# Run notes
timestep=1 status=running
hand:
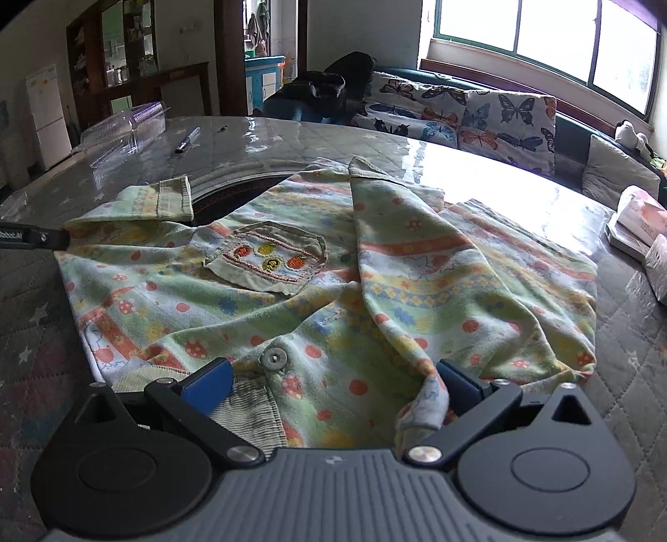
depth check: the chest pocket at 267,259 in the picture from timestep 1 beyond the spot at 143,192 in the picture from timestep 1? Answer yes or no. no
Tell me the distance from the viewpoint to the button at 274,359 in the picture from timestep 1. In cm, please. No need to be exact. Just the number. 15
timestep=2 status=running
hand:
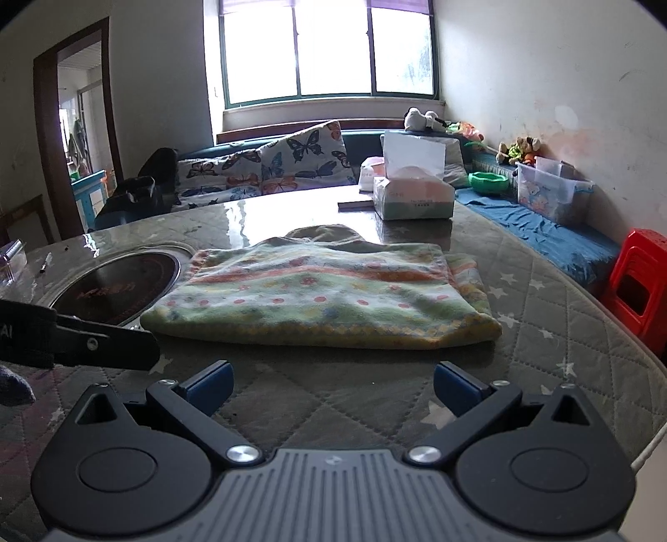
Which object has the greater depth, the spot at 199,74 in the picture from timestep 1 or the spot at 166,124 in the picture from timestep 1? spot at 199,74 in the picture from timestep 1
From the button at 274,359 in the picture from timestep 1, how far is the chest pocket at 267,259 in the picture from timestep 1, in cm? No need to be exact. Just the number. 10
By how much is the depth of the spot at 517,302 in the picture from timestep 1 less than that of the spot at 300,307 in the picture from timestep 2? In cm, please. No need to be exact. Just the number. 8
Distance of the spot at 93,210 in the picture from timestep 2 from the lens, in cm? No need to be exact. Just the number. 272
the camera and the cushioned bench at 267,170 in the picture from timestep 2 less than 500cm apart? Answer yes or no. yes
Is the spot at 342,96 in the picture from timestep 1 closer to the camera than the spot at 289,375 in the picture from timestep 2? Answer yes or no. no
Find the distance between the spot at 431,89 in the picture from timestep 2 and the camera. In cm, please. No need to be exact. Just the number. 262
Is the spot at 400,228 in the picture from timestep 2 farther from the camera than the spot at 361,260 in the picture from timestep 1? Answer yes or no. yes
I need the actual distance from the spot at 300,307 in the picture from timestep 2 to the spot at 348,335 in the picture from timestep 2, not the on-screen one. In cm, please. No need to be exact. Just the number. 5
